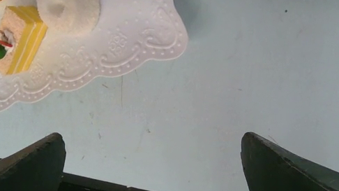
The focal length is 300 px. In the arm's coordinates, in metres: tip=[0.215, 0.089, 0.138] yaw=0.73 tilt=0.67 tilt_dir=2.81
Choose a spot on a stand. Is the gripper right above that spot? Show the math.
Stand: pixel (133, 25)
Where the gripper would land: (207, 78)
Gap right in the image ≈ -0.068 m
Gap up in the image ≈ 0.046 m
Image right, in the arm's axes = (cos(yaw), sin(yaw)) = (cos(0.73), sin(0.73)) = (0.745, 0.667)
Image up, in the arm's axes = (-sin(yaw), cos(yaw)) = (-0.667, 0.745)
Move = gap right × image right + gap up × image up = -0.068 × (0.745, 0.667) + 0.046 × (-0.667, 0.745) = (-0.081, -0.011) m
New position = tip + move = (0.215, 0.089) + (-0.081, -0.011) = (0.134, 0.078) m
Length of the move = √((-0.081)² + (-0.011)²) = 0.082 m
Lined up (within 0.02 m)? 0.082 ≥ 0.02, so no
